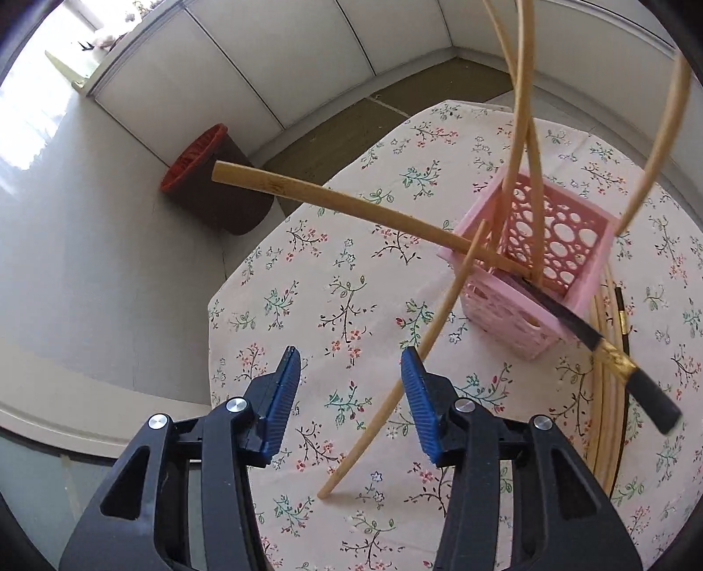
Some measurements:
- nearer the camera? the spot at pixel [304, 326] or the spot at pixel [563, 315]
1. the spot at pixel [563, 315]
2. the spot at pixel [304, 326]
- 1
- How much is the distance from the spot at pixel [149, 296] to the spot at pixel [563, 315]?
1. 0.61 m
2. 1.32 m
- 1
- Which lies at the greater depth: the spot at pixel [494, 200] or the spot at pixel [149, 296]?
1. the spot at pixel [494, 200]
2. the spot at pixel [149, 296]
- 2
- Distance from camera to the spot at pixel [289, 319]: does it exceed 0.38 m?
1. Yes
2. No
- 2
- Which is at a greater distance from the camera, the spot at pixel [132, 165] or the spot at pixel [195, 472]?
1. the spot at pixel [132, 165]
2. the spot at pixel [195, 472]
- 1
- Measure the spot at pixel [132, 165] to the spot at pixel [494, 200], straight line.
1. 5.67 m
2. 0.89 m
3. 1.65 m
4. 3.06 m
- 2
